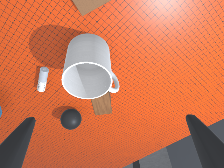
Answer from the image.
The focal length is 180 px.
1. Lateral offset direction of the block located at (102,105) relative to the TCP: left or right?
The block located at (102,105)? left.
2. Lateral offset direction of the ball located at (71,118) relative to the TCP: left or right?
The ball located at (71,118)? left.
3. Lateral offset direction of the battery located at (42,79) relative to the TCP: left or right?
The battery located at (42,79)? left.
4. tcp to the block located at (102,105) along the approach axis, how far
Roughly 20.8 cm.
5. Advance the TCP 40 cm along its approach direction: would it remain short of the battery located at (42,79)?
No.
